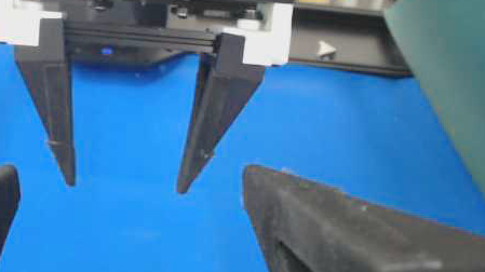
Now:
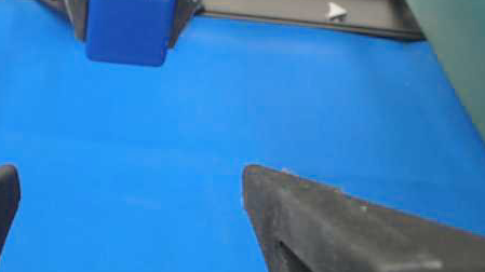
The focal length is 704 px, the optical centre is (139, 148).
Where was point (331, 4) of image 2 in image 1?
[321, 43]
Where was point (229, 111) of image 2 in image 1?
[222, 147]
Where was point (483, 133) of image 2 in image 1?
[470, 167]
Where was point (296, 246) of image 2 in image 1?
on the gripper
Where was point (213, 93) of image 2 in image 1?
hidden
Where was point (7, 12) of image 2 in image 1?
[6, 51]
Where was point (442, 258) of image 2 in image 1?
on the gripper
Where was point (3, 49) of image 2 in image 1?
[3, 87]
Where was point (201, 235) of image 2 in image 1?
[195, 268]
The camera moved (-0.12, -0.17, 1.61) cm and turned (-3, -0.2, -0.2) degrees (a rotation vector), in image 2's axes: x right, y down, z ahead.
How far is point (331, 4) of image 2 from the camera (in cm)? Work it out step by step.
Match in image 1: (321, 43)
Lens distortion: small
Without the rotation = (321, 43) rotated by (3, 0.2, 0.2) degrees = (326, 6)
Shift in x = 326 - 331 = -5 px, too small to triangulate
Depth ≈ 88.7 cm
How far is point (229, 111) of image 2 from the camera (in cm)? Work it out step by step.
Match in image 1: (222, 147)
Lens distortion: small
Without the rotation = (222, 147) rotated by (3, 0.2, 0.2) degrees = (225, 110)
Shift in x = 225 - 229 = -4 px, too small to triangulate
Depth ≈ 66.1 cm
